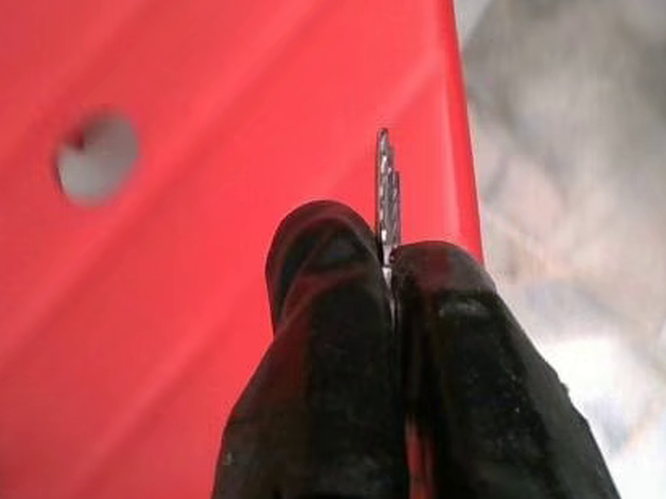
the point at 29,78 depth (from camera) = 0.229 m.
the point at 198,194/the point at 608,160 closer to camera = The point at 198,194.
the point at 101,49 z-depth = 0.230 m.
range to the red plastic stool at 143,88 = 0.228 m.
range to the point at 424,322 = 0.069 m.
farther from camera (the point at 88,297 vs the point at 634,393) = The point at 634,393.
